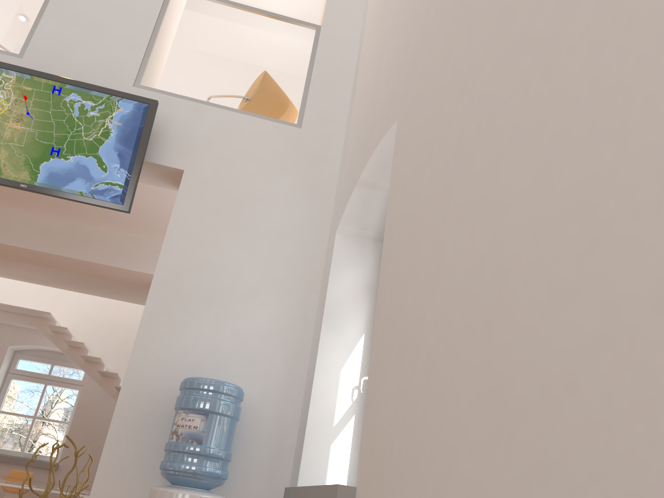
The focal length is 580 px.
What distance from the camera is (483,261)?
1.38 m

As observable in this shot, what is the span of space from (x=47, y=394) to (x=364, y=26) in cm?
972

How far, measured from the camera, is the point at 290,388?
3.73 m

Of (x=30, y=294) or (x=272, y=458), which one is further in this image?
(x=30, y=294)

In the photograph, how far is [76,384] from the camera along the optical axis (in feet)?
31.8

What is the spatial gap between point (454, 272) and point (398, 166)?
1.02 m

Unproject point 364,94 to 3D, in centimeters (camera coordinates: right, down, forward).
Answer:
(23, -107, 398)

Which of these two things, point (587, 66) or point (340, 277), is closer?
point (587, 66)

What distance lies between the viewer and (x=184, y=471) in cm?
301

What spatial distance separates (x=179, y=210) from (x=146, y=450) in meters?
1.59

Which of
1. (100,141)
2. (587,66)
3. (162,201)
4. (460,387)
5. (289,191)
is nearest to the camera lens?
(587,66)

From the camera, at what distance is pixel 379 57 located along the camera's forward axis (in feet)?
12.1

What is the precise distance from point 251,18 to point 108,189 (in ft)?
6.59

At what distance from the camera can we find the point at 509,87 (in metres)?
1.45

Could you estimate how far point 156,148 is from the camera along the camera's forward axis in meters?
4.18

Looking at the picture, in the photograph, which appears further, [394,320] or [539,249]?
[394,320]

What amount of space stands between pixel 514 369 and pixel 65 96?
12.4 feet

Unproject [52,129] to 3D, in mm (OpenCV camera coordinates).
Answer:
(-1881, -806, 3876)

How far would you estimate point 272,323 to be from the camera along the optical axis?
12.7 ft

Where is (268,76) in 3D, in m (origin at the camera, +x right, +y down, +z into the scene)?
(-0.51, -1.40, 4.67)

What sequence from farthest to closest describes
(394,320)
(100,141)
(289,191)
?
(289,191) → (100,141) → (394,320)

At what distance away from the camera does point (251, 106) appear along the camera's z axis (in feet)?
14.8

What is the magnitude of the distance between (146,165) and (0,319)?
625 centimetres
